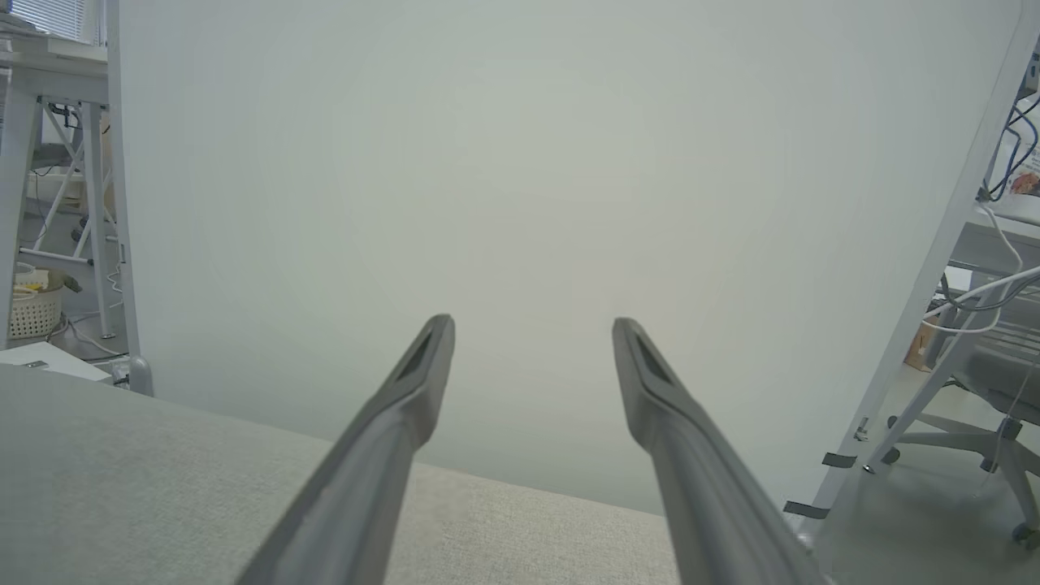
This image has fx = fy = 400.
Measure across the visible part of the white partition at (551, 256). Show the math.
True size ≈ 122.4 cm
Edges: (132, 256), (947, 256)
Size in the image = 947 - 132 = 815 px
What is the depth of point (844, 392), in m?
0.528
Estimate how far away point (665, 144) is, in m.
0.493
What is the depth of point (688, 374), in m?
0.558
